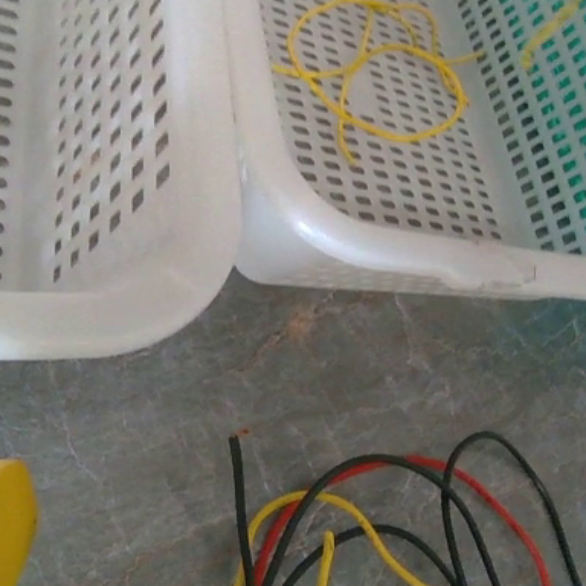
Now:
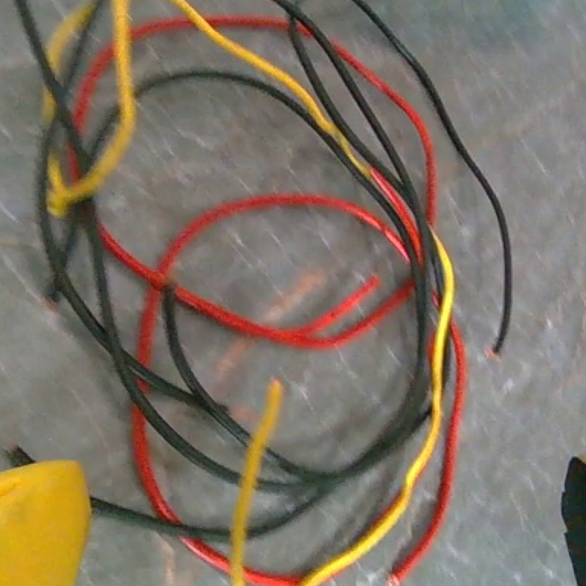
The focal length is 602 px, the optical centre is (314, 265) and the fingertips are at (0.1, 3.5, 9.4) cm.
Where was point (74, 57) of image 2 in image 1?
[264, 533]
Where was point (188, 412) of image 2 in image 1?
out of view
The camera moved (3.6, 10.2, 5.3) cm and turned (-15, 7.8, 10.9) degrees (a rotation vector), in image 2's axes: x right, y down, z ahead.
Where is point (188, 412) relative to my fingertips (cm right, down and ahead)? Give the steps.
Match in image 1: out of view, so can't triangulate
Estimated depth ≈ 17.2 cm
Right of the camera = (x - centre x) · depth / focal length = (188 - 314) · 17.2 / 602 = -3.6 cm
Down from the camera = (y - centre y) · depth / focal length = (412 - 265) · 17.2 / 602 = 4.2 cm
Offset = (right, down, depth) - fingertips = (-3.6, 4.2, 17.2) - (0.1, 3.5, 9.4) = (-3.7, 0.7, 7.8) cm
Between the fingers? no
